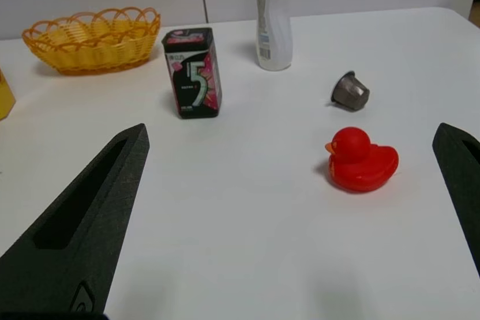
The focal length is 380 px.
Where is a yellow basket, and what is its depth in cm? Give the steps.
Position in the image: (89, 43)
Edge pixels: (32, 51), (157, 33)
Size in pixels = √((157 − 32)² + (51 − 33)²) = 126 px
Actual size ≈ 15.9 cm
Distance from the camera = focal length × actual size / size in pixels = 380 × 15.9 / 126 = 48.0 cm
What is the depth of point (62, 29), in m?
0.518
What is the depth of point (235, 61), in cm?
49.6
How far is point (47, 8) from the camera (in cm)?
61.8
